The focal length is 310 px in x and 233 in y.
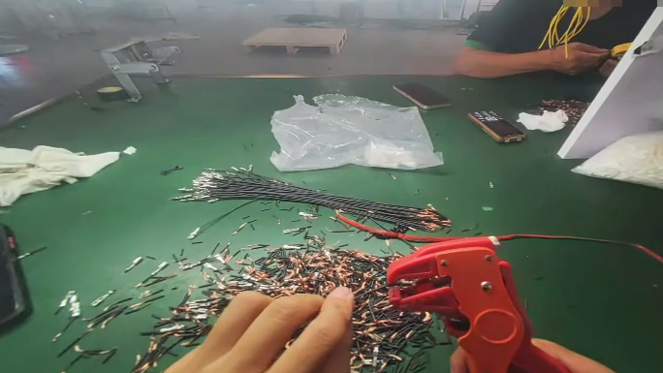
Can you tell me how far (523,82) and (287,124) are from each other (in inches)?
24.64

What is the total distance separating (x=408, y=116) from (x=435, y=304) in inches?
18.37

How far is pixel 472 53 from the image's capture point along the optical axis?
2.410 feet

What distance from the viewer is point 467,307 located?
0.171m

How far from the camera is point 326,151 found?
463mm

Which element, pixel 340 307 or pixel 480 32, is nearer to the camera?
pixel 340 307

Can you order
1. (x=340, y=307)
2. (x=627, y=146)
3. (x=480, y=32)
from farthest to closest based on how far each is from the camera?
(x=480, y=32)
(x=627, y=146)
(x=340, y=307)

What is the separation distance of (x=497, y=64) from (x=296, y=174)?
2.093 ft

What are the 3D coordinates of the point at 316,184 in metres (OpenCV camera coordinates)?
(-0.020, -0.005, 0.436)

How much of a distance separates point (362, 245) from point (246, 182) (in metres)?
0.202

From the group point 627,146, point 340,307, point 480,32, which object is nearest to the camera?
point 340,307

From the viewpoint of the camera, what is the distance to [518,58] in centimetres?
64.5

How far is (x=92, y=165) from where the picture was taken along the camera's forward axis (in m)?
0.501

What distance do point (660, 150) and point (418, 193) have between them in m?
0.320

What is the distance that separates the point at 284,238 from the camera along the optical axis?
0.359 metres

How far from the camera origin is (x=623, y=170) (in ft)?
1.176

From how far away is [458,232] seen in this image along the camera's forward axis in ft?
1.120

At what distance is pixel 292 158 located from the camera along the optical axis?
454 mm

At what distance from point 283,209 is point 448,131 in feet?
1.146

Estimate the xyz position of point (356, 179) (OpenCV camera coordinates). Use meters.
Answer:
(0.037, -0.015, 0.439)

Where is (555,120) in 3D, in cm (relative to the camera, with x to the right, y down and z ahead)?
(41.2, -16.1, 49.9)

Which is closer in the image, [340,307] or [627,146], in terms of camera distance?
[340,307]
